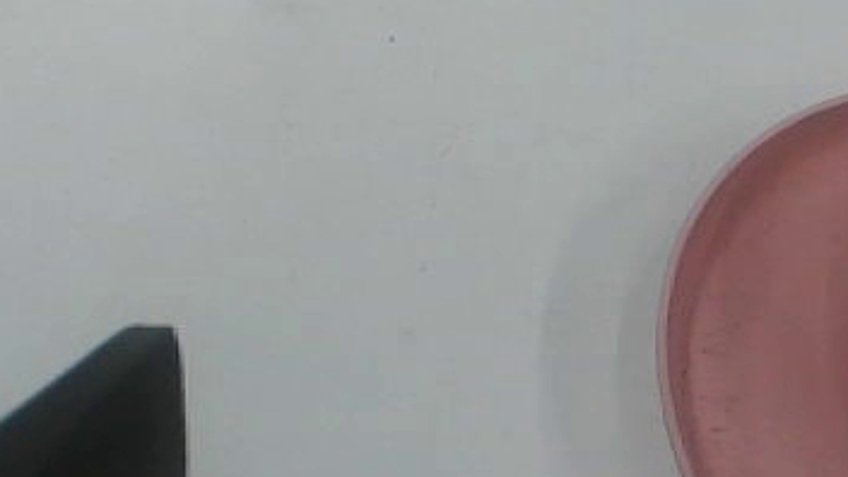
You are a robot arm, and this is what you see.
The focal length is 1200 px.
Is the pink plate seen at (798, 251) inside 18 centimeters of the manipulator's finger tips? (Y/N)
N

